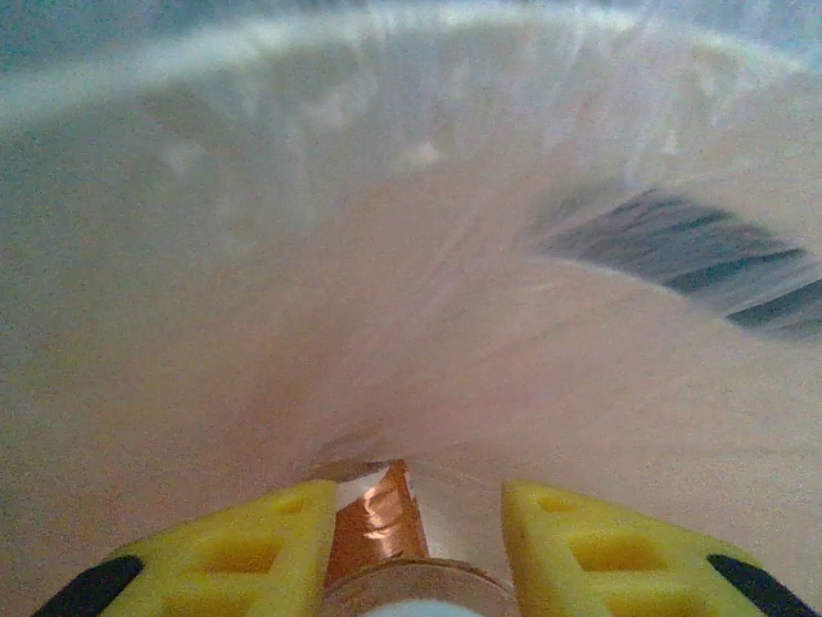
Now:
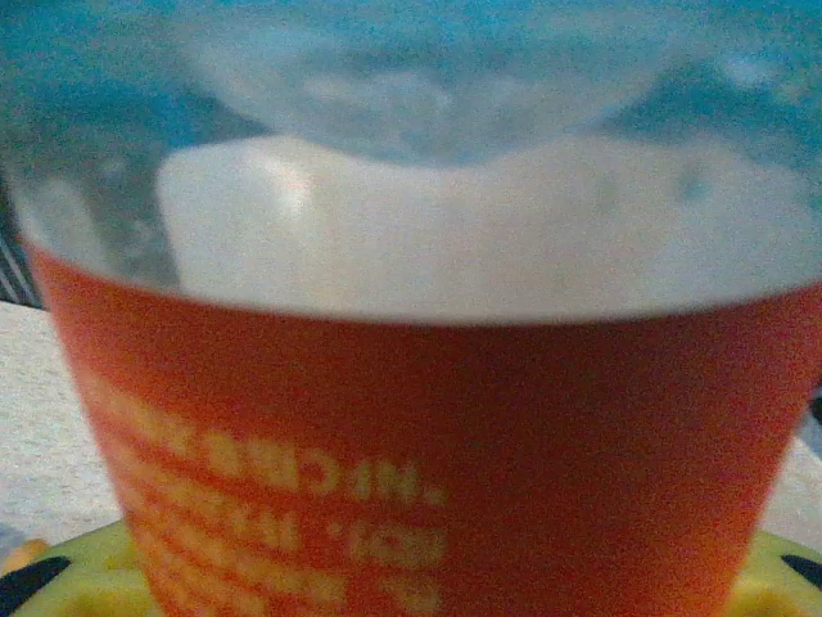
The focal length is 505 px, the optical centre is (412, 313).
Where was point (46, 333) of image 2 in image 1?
out of view
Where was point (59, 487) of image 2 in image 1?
out of view
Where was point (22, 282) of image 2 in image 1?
out of view
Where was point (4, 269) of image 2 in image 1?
out of view
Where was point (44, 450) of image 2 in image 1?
out of view
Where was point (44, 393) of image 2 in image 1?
out of view
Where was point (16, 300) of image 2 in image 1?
out of view
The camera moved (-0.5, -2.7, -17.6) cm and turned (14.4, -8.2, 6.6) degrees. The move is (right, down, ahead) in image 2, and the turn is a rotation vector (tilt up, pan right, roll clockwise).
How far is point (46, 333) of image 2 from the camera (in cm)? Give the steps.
Match in image 1: out of view, so can't triangulate
Estimated depth ≈ 49.4 cm
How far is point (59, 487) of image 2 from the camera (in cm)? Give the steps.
Match in image 1: out of view, so can't triangulate
Estimated depth ≈ 41.7 cm
